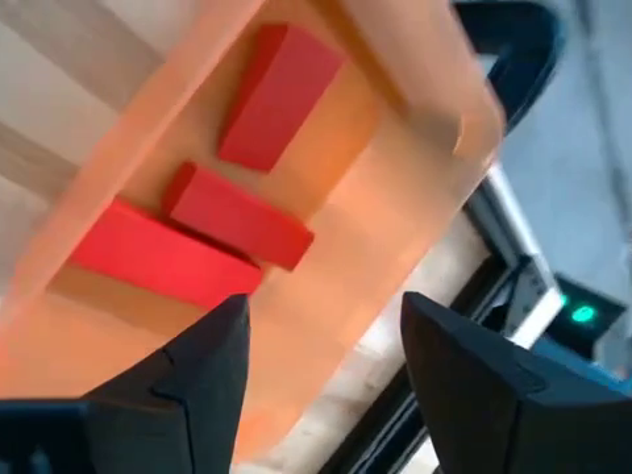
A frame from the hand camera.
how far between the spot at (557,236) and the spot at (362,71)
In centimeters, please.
231.6 centimeters

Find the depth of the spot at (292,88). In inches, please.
7.2 inches

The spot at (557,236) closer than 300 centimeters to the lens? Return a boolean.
true

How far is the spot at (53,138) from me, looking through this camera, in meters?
0.154 meters

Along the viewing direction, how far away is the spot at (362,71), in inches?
8.4 inches

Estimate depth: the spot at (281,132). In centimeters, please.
19.4 centimeters

